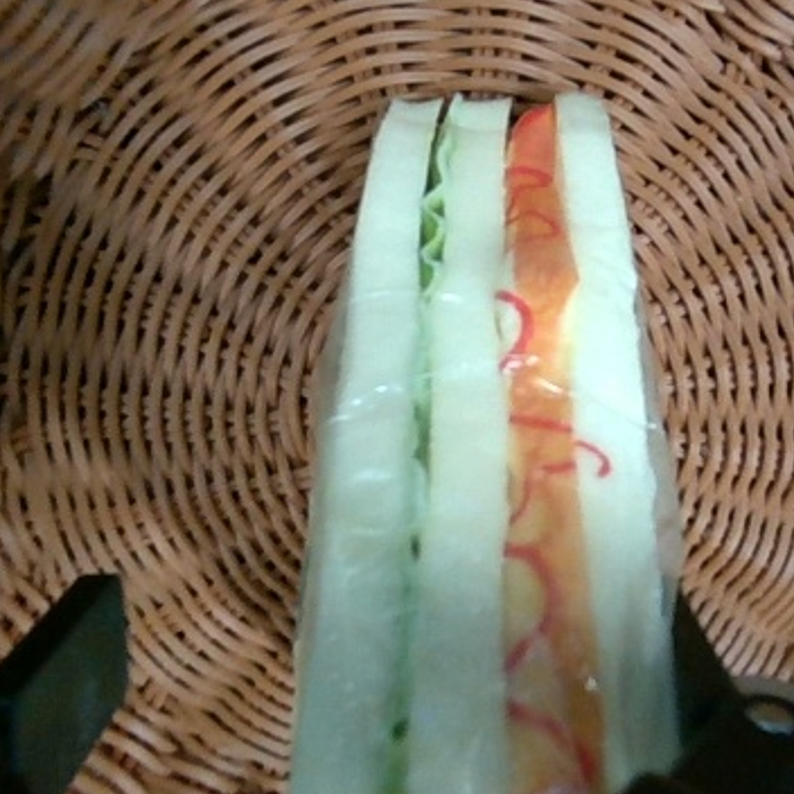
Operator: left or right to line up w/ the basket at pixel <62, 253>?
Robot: left
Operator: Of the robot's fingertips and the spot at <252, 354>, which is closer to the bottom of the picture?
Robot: The robot's fingertips are nearer the bottom of the picture than the spot at <252, 354>.
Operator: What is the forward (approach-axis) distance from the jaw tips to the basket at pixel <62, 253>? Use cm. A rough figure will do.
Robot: Still 5 cm.
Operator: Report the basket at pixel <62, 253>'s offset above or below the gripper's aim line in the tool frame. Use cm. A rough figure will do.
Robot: You'd move 6 cm up.
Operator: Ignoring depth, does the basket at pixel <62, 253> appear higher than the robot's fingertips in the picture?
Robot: Yes.
